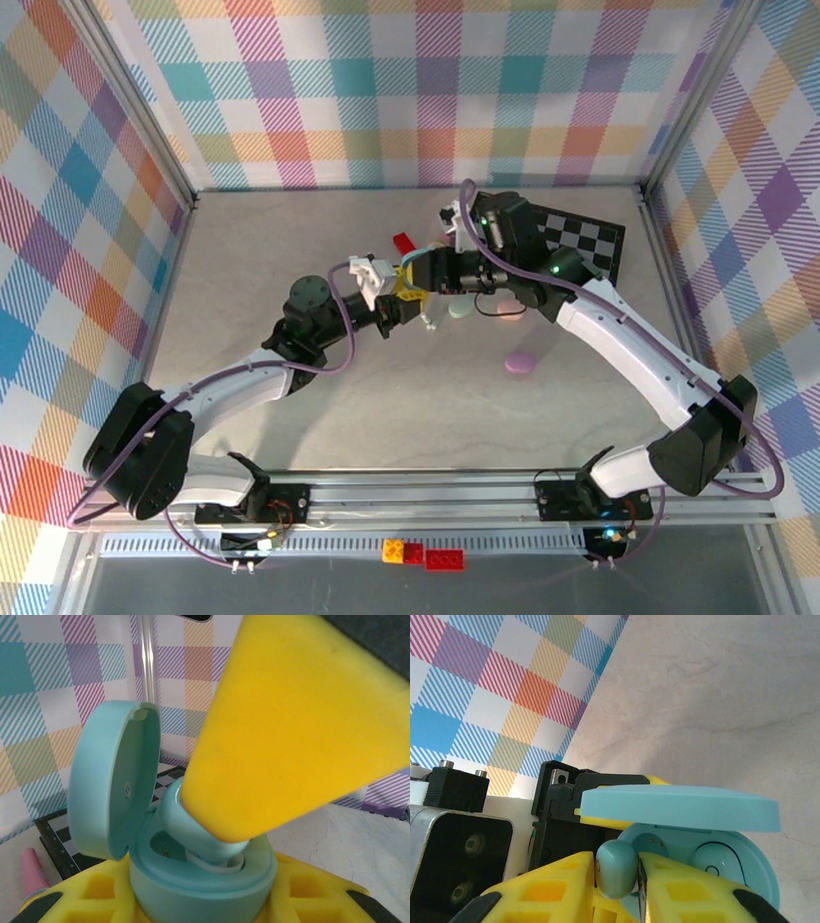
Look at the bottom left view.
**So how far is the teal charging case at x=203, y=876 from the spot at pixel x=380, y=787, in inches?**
Roughly 28.3 inches.

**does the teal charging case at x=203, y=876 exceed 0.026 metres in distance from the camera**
Yep

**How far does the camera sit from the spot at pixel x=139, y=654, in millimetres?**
That's 736 millimetres.

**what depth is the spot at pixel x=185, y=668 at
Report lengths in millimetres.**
730 millimetres, roughly.

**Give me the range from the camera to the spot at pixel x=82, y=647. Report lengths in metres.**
0.574 metres.

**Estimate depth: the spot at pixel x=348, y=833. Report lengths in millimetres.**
Somewhere near 508 millimetres.

